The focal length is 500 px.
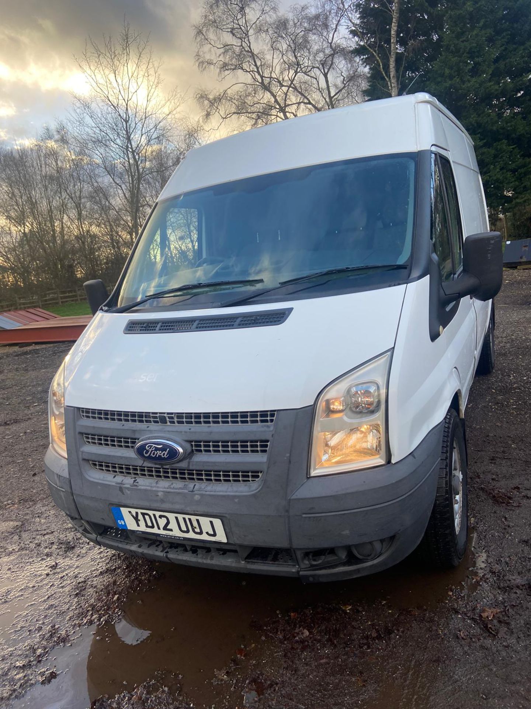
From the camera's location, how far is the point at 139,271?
3.40 metres

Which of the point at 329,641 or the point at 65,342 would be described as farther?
the point at 65,342

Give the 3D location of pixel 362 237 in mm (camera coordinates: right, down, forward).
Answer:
(537, -646, 2770)

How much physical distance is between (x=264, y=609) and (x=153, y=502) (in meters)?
0.88

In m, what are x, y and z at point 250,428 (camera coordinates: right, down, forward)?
(-0.06, 0.31, 2.11)

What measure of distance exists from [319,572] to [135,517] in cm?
88

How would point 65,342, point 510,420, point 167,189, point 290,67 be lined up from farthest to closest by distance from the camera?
point 290,67, point 65,342, point 510,420, point 167,189

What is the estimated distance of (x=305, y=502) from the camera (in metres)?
2.03

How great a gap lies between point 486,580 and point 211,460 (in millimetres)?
1607

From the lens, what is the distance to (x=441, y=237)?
294 cm

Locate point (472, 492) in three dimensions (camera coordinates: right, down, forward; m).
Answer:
(1.45, 0.96, 3.49)

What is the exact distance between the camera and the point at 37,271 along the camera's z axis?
32.9m

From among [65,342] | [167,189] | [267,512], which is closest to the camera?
[267,512]

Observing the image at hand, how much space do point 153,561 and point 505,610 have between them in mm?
1920

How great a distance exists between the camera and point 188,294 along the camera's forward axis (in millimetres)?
2930

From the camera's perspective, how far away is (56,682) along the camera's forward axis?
228 centimetres

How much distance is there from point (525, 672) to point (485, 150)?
80.5ft

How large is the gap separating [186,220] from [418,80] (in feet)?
81.1

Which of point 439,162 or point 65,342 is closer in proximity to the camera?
point 439,162

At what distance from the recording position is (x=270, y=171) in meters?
3.28

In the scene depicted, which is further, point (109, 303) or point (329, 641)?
point (109, 303)

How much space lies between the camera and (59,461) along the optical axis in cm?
262

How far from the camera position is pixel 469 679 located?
2.03 metres
